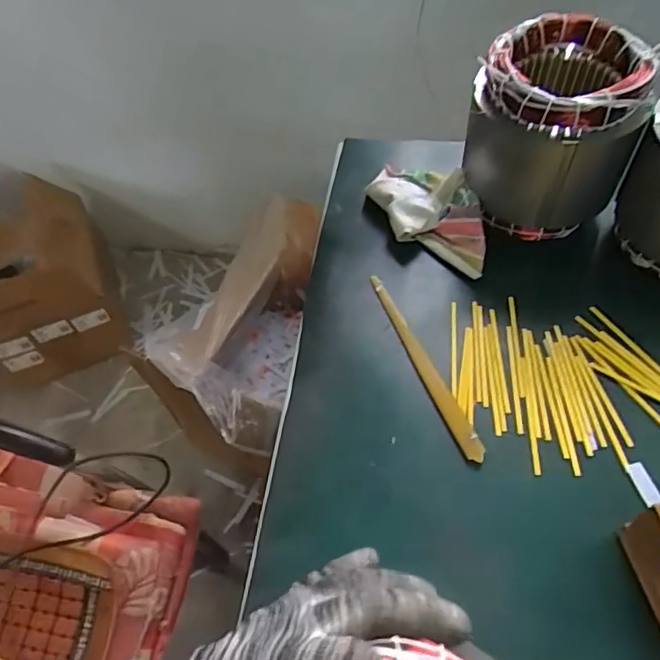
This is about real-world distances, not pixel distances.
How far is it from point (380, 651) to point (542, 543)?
23.6 cm

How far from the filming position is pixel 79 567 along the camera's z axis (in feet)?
2.001

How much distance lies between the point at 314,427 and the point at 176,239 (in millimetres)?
1156

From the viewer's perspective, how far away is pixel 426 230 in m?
0.573

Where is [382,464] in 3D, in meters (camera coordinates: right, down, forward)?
(0.043, 0.110, 0.448)

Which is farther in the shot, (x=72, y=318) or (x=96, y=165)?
(x=96, y=165)

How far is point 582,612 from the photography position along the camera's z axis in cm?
40.3

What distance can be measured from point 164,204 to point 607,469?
1.263 m

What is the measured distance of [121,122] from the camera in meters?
1.274

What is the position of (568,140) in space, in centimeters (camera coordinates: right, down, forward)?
(20.6, -16.3, 47.2)

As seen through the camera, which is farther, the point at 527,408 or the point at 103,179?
the point at 103,179

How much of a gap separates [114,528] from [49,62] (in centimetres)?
103.4

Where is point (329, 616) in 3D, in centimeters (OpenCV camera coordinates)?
(0.0, 12.6, 24.1)

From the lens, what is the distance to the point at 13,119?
1.290m

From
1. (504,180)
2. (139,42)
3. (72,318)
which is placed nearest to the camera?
(504,180)

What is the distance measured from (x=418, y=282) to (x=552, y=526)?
0.259m

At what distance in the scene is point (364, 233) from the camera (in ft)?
2.000

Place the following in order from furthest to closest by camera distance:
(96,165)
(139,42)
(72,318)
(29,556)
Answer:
(96,165) > (72,318) > (139,42) > (29,556)

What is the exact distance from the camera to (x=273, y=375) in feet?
3.638

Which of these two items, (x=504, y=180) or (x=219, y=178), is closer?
(x=504, y=180)

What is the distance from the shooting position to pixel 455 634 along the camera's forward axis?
0.821 ft

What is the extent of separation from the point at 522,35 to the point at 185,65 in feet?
2.596

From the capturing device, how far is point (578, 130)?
46.5 cm
